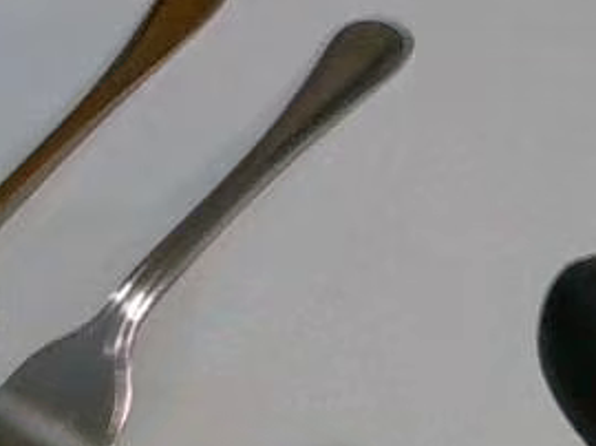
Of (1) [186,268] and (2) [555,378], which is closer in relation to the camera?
(2) [555,378]

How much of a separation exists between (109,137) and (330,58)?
0.054 m

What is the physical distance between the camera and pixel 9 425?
140mm

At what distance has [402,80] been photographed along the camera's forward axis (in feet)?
0.658

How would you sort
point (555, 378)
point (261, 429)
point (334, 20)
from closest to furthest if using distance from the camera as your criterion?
point (555, 378)
point (261, 429)
point (334, 20)

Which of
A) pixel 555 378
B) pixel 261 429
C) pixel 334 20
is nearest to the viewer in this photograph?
pixel 555 378

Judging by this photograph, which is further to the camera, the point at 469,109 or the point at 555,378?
the point at 469,109

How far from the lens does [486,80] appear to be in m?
0.200

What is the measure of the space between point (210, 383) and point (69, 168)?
5.9cm

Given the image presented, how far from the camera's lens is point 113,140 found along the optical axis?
188 mm

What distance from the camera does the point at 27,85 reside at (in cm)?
19.8

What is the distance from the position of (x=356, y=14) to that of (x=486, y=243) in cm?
7.3

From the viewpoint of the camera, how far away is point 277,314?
16.0 cm

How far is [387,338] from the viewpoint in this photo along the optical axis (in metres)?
0.157

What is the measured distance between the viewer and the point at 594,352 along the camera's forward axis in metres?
0.095

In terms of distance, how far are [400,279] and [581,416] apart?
67 mm

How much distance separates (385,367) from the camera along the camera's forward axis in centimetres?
15.4

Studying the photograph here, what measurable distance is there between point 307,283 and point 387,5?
0.279ft

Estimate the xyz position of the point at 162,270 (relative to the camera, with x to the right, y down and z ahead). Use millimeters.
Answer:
(-25, 9, 165)

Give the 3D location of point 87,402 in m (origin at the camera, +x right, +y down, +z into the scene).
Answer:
(-0.035, 0.030, 0.145)

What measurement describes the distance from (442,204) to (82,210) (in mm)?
70

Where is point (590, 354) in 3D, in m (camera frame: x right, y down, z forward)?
(0.030, 0.014, 0.096)
